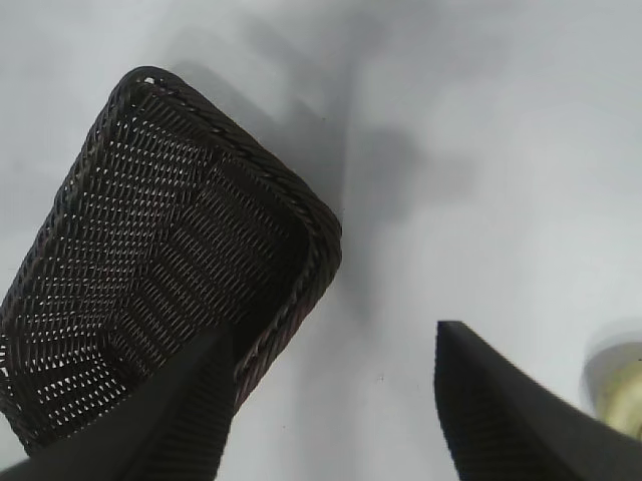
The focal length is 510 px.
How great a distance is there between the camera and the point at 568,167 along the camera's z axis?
0.312m

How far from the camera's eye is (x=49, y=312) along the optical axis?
0.377 m

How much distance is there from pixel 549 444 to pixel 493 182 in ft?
0.895

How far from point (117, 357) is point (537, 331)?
1.044 feet

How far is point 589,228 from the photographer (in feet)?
0.999

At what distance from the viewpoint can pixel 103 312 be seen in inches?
16.20

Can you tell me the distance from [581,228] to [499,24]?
14.2cm

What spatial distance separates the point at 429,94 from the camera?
1.161 feet

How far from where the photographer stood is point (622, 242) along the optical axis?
0.297m

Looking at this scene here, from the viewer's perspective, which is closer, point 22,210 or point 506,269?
point 506,269

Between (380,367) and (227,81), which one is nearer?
(380,367)

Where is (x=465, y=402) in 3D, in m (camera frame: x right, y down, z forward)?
(0.029, 0.035, 0.106)

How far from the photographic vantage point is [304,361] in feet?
1.249

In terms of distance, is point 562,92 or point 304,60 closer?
point 562,92

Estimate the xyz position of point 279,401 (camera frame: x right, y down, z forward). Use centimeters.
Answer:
(-3.4, 12.9, 38.8)

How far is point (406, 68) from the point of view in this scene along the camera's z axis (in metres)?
0.363

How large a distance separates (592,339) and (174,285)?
0.309 metres
